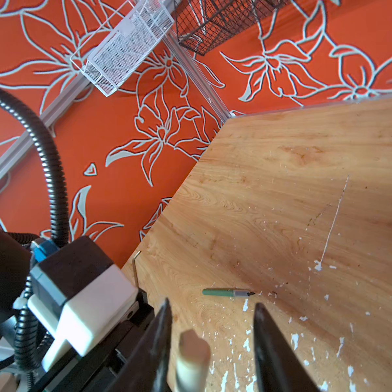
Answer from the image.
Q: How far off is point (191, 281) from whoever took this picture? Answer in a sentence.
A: Looking through the camera, point (191, 281) is about 51.3 centimeters away.
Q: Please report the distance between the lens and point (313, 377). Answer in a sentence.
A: Point (313, 377) appears at a camera distance of 27.3 centimeters.
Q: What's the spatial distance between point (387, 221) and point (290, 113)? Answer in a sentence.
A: The distance from point (387, 221) to point (290, 113) is 40.7 centimeters.
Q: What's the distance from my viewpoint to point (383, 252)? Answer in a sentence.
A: As far as I can tell, point (383, 252) is 29.0 centimeters from the camera.
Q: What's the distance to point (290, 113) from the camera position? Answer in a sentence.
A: The range from the camera to point (290, 113) is 61.6 centimeters.
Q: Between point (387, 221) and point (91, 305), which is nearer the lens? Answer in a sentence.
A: Measured from the camera, the closer of point (91, 305) and point (387, 221) is point (91, 305).
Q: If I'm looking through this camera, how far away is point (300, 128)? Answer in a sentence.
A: The distance from the camera to point (300, 128) is 55.0 centimeters.
